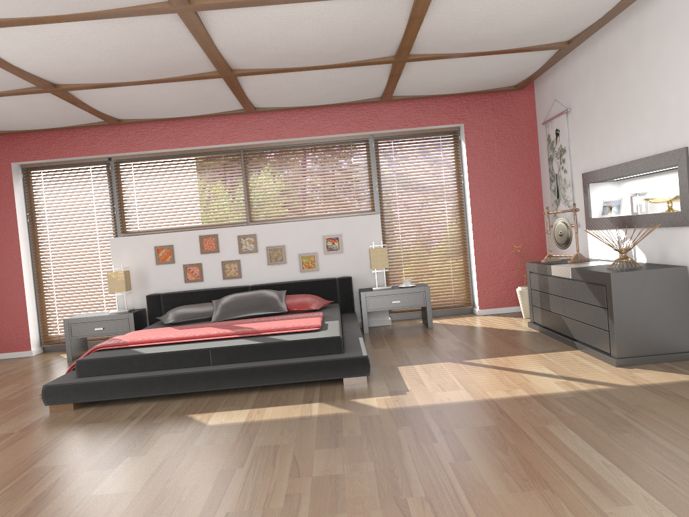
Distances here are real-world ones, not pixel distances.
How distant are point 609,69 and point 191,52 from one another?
3.24m

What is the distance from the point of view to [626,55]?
4.49 meters

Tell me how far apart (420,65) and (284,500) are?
12.6ft

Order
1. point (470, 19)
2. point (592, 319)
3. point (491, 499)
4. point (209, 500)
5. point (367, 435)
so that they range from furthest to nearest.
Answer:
point (592, 319)
point (470, 19)
point (367, 435)
point (209, 500)
point (491, 499)

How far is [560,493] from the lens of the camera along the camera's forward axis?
7.05ft

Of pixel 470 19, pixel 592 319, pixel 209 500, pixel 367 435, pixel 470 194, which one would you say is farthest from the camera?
pixel 470 194

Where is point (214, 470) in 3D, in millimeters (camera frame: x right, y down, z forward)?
(-580, 950, 2670)

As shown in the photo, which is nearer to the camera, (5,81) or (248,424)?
(248,424)

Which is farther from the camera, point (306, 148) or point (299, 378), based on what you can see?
point (306, 148)

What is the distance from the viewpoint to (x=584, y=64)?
205 inches

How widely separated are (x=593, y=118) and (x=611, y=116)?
1.10 ft

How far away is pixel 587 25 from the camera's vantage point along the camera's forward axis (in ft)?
14.2

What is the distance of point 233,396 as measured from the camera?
13.0ft

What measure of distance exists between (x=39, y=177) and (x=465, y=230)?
4806 millimetres

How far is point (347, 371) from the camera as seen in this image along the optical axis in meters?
3.98

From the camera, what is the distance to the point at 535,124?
6498mm

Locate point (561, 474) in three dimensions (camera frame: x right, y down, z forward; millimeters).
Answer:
(841, 836, 2314)

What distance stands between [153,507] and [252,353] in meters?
1.81

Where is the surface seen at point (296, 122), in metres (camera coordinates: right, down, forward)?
(-0.52, -1.47, 6.45)

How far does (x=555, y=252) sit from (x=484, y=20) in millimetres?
3082

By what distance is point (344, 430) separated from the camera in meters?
3.07

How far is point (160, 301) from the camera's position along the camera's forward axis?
6.21 m
